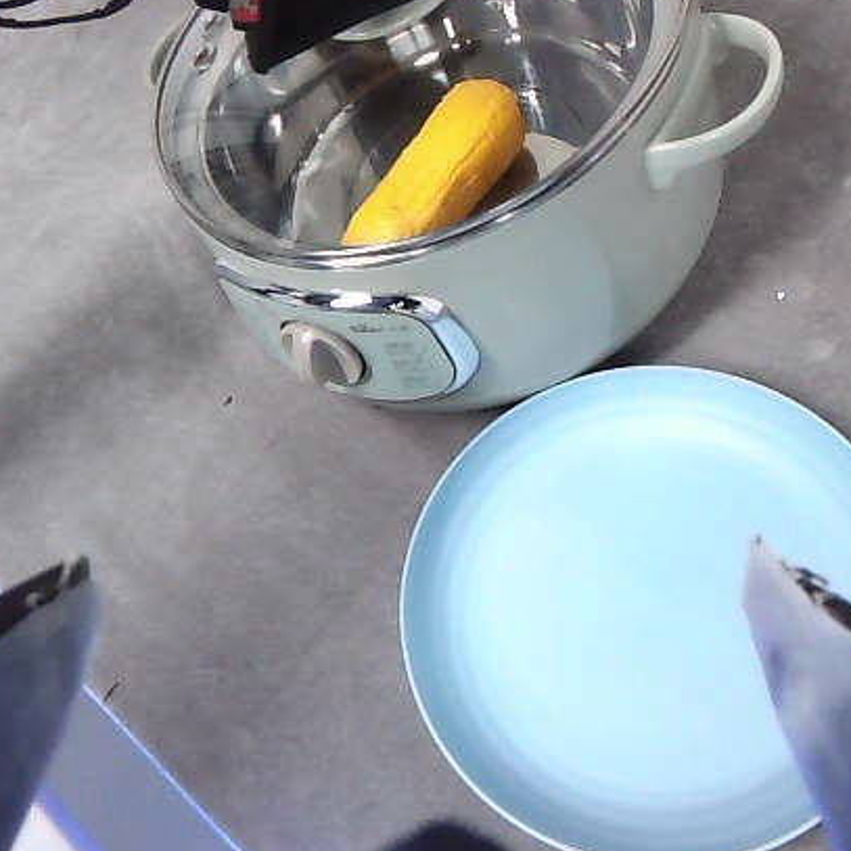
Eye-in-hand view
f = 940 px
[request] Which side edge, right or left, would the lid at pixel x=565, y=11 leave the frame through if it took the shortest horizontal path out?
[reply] Right
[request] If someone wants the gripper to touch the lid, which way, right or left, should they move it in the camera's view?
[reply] Right
